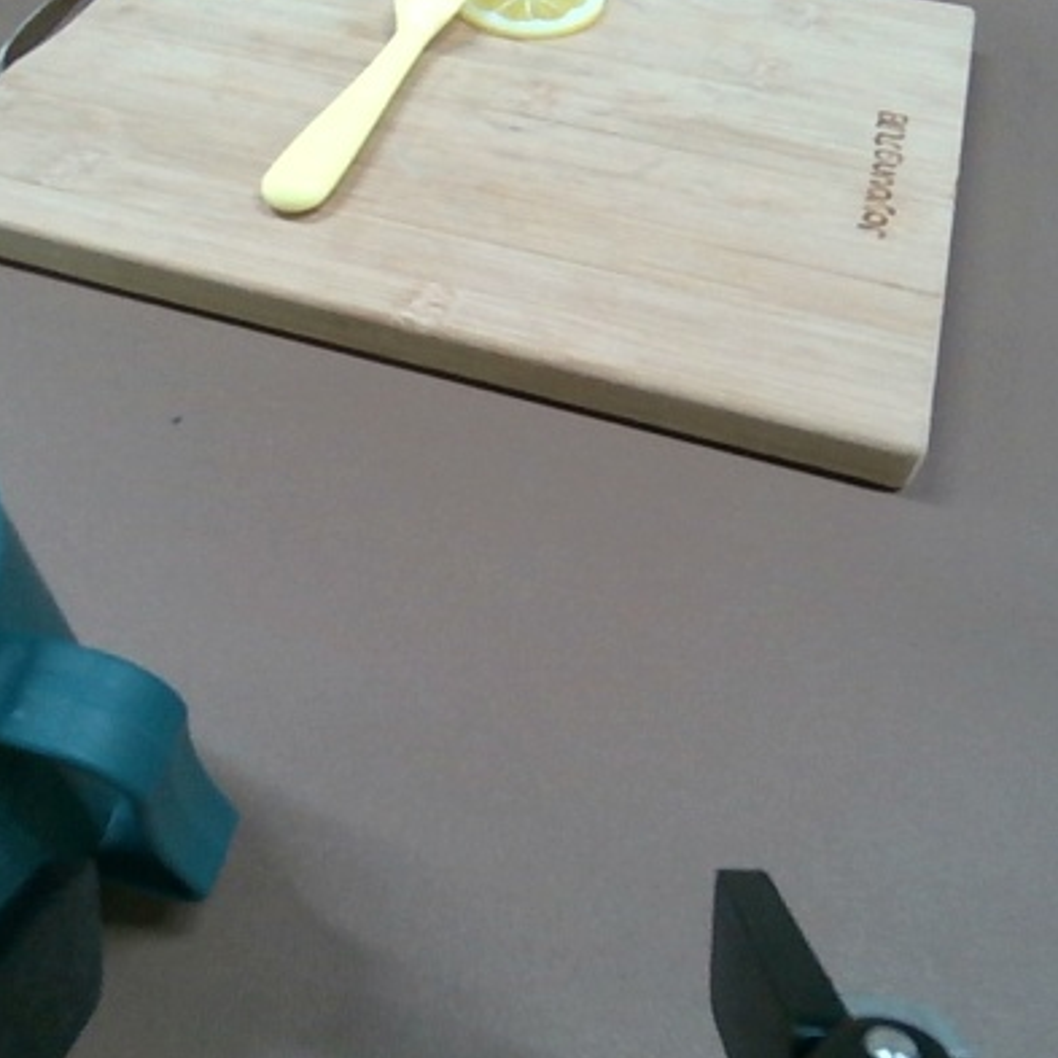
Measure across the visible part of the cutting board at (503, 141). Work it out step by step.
Actual span ≈ 32.2 cm
Edge pixels: (63, 32), (946, 252)
Apparent span = sqrt((946 - 63)^2 + (252 - 32)^2) = 910 px
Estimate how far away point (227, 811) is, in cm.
20.6
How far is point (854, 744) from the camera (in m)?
0.246
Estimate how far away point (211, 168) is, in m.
0.341
